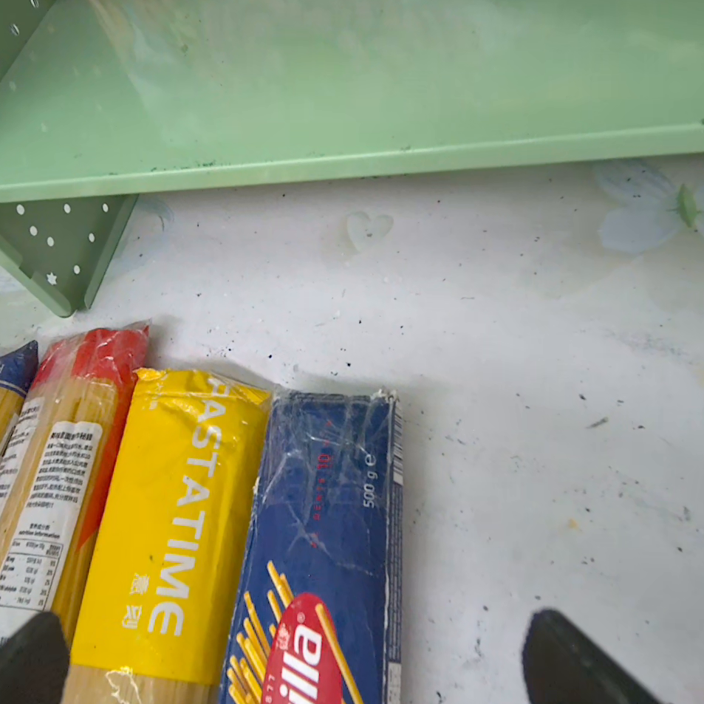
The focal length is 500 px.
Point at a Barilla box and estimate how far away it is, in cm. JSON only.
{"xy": [311, 685], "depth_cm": 19.2}
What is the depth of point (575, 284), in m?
0.287
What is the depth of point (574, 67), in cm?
19.1
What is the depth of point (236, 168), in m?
0.217
